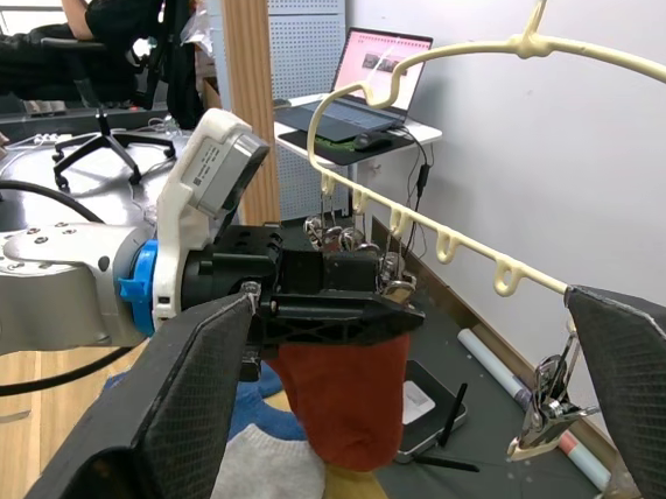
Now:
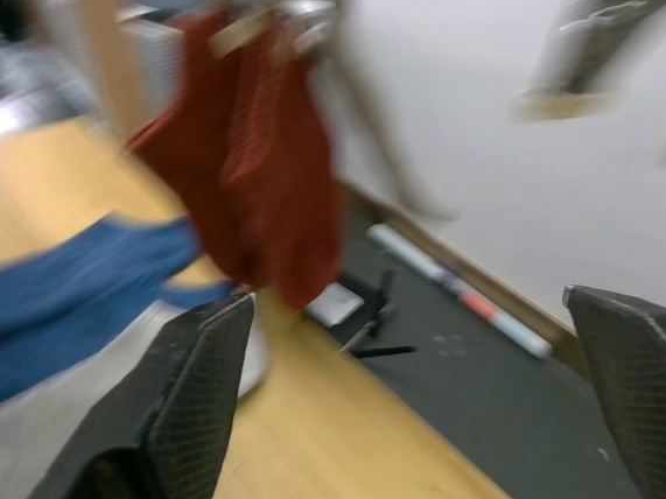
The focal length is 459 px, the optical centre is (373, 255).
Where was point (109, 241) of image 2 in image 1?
hidden
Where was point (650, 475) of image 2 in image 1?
on the gripper
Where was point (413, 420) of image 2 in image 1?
out of view
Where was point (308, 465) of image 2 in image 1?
out of view
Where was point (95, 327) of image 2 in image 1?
hidden
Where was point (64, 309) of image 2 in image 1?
hidden
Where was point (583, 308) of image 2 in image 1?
on the gripper
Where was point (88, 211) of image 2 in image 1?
hidden
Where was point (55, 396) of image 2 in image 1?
hidden
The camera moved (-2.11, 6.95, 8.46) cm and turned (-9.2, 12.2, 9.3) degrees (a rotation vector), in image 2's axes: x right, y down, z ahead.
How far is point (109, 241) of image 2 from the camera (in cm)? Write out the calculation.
In image 1: hidden, so can't triangulate
Estimated depth ≈ 37.0 cm
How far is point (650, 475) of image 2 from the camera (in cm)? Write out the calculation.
In image 1: it moves with the camera, so can't triangulate
Estimated depth ≈ 7.5 cm
